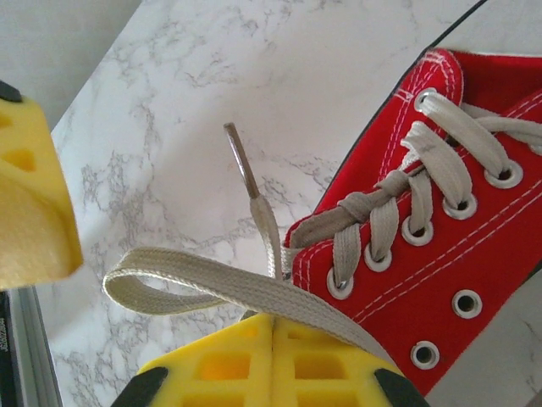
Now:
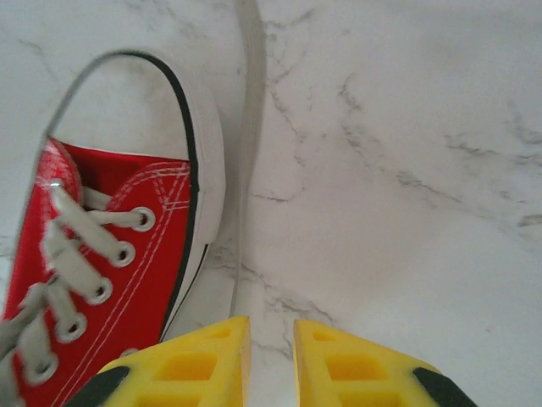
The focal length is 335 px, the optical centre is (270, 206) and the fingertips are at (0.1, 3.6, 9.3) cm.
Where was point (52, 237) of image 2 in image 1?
[421, 134]
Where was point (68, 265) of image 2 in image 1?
[438, 162]
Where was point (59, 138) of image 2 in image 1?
[449, 47]
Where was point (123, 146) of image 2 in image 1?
out of view
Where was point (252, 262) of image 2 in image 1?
out of view
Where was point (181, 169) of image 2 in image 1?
out of view
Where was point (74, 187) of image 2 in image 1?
[456, 93]
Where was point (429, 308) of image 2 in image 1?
out of view
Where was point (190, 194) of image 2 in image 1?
out of view
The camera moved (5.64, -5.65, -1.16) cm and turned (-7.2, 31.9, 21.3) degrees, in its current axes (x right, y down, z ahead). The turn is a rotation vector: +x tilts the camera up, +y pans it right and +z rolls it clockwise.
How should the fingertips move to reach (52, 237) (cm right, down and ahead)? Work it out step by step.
Same point in image 1: (421, 134)
Lens distortion: small
Without the rotation = (421, 134) rotated by (7.2, -31.9, -21.3) degrees = (188, 79)
Shift in y = 79 - 237 = -158 px
Pixels from centre = 79 - 206 = -127 px
Depth = (focal length * move down - pixels from centre * move ahead) / shift = (335 * (-5.65) - (-127) * (-1.16)) / (-158) = (-1892.75 - 147.32) / (-158) = -2040.07 / (-158) = 12.9 cm
Right of the camera = (x - centre x) * depth / focal length = (52 - 270) * 12.9 / 335 = -8.4 cm
Down from the camera = (y - centre y) * depth / focal length = (237 - 206) * 12.9 / 335 = 1.2 cm
From the fingertips = (right, down, depth) - fingertips = (-8.4, 1.2, 12.9) - (0.1, 3.6, 9.3) = (-8.5, -2.4, 3.6) cm
Between the fingers? no
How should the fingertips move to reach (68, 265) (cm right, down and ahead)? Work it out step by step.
Same point in image 1: (438, 162)
Lens distortion: small
Without the rotation = (438, 162) rotated by (7.2, -31.9, -21.3) degrees = (212, 103)
Shift in y = 103 - 265 = -162 px
Pixels from centre = 103 - 206 = -103 px
Depth = (focal length * move down - pixels from centre * move ahead) / shift = (335 * (-5.65) - (-103) * (-1.16)) / (-162) = (-1892.75 - 119.48) / (-162) = -2012.23 / (-162) = 12.4 cm
Right of the camera = (x - centre x) * depth / focal length = (68 - 270) * 12.4 / 335 = -7.5 cm
Down from the camera = (y - centre y) * depth / focal length = (265 - 206) * 12.4 / 335 = 2.2 cm
From the fingertips = (right, down, depth) - fingertips = (-7.5, 2.2, 12.4) - (0.1, 3.6, 9.3) = (-7.6, -1.4, 3.1) cm
Between the fingers? no
